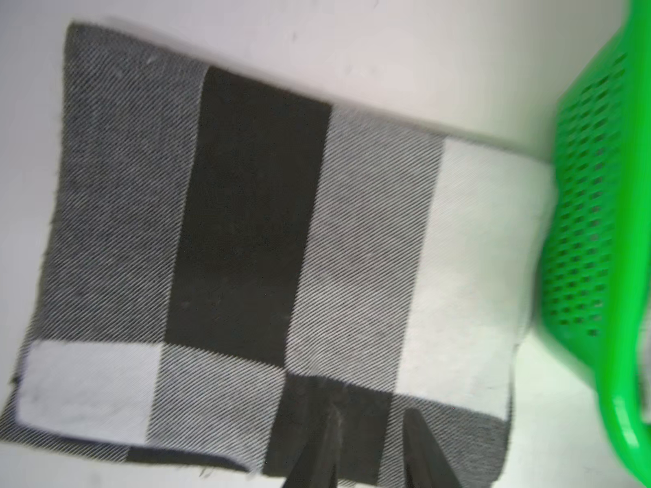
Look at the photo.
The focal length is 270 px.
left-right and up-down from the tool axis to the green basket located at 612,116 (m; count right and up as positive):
0.14, 0.08
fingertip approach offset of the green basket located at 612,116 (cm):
10
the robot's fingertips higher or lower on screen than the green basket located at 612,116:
lower
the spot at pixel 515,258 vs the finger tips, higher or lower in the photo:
higher
